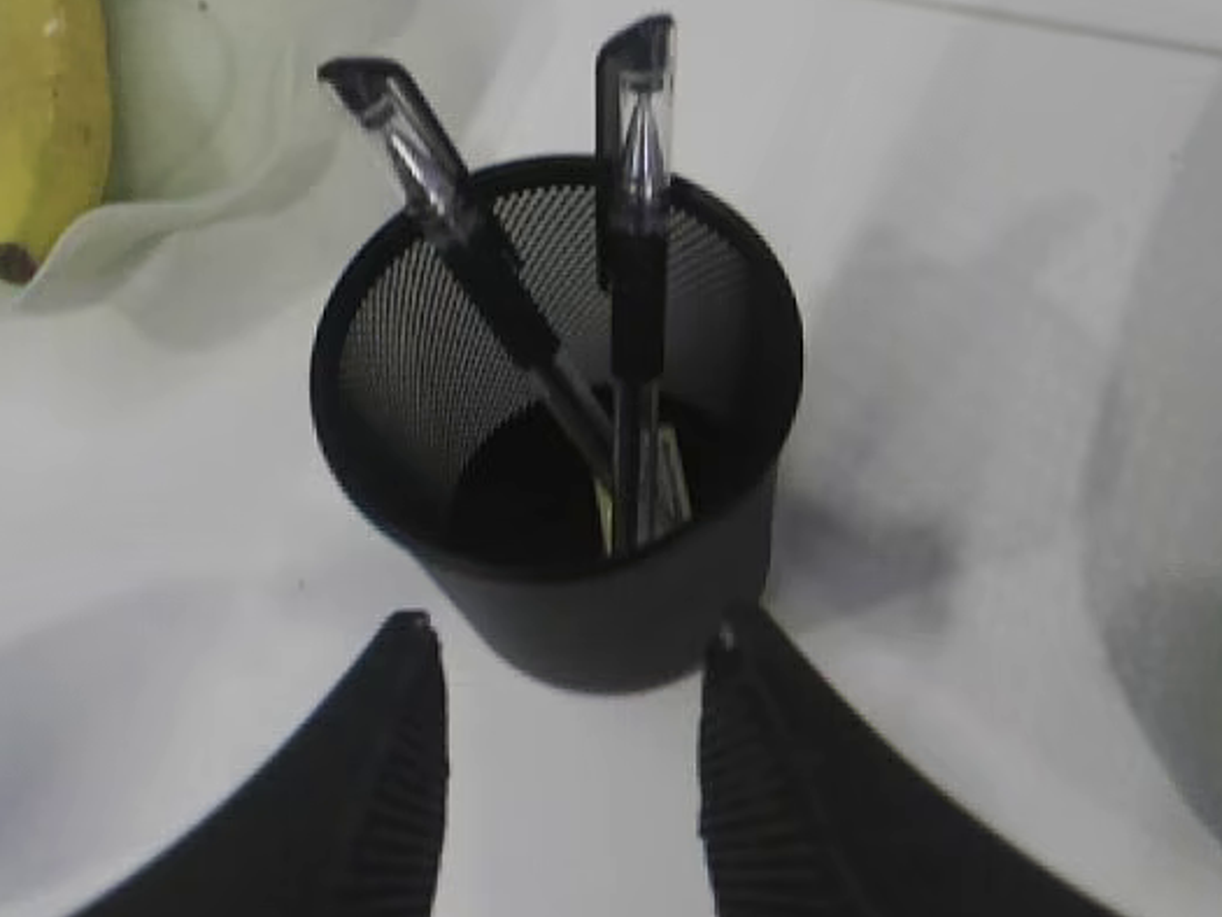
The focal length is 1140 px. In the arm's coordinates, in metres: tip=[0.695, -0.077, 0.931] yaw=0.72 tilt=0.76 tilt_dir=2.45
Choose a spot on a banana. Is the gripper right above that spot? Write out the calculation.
Banana: at (29, 150)
Spot straight below the gripper: (651, 717)
Error right in the picture ≈ -0.156 m
Error up in the picture ≈ 0.146 m
Picture right, in the arm's axes = (cos(yaw), sin(yaw)) = (cos(0.72), sin(0.72)) = (0.752, 0.659)
Picture up, in the arm's axes = (-sin(yaw), cos(yaw)) = (-0.659, 0.752)
Move = error right · picture right + error up · picture up = -0.156 · (0.752, 0.659) + 0.146 · (-0.659, 0.752) = (-0.214, 0.007) m
Goal = tip + move = (0.695, -0.077) + (-0.214, 0.007) = (0.481, -0.070) m
Length of the move = √((-0.214)² + 0.007²) = 0.214 m
Lined up (within 0.02 m)? 0.214 ≥ 0.02, so no
